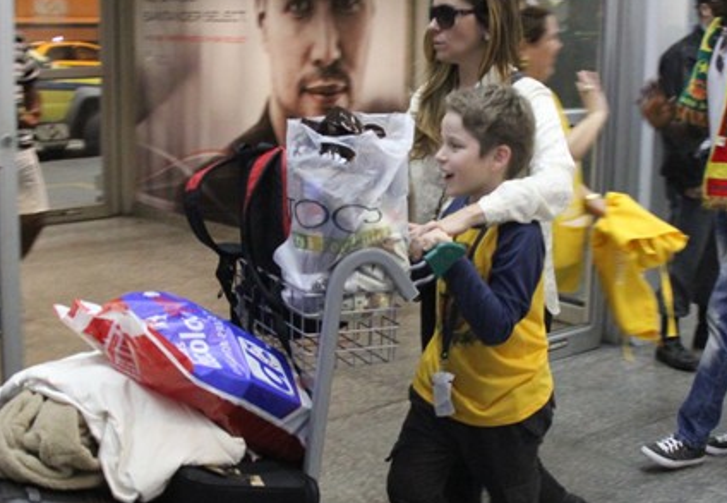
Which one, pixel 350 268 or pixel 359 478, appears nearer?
pixel 350 268

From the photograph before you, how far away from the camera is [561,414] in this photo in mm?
5409

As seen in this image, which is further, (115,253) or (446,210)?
(115,253)

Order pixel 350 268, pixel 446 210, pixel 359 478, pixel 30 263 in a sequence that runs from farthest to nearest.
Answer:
pixel 30 263
pixel 359 478
pixel 446 210
pixel 350 268

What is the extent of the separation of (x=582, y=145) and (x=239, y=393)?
1.78 m

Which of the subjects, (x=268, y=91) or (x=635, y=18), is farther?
(x=268, y=91)

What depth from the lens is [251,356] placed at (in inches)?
106

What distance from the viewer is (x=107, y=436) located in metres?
2.51

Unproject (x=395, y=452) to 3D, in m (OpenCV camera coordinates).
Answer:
(0.09, 0.56, 3.37)

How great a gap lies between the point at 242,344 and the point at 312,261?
242mm

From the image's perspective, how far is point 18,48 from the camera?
5.47m

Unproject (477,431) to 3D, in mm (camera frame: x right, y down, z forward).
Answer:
(302, 477, 3238)

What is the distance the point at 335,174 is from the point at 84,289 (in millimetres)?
5450

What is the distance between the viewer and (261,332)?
3004 millimetres

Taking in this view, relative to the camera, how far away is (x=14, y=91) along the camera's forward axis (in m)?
4.02

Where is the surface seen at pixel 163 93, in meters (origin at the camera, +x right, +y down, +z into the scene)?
(-1.73, -1.36, 10.50)

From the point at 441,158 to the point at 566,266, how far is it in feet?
3.64

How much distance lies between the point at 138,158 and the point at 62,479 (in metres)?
8.49

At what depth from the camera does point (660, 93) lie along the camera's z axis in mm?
4893

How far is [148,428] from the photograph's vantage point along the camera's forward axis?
2.56m

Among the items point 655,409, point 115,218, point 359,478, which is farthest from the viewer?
point 115,218

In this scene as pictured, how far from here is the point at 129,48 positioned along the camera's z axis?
421 inches

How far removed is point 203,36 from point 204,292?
310 centimetres
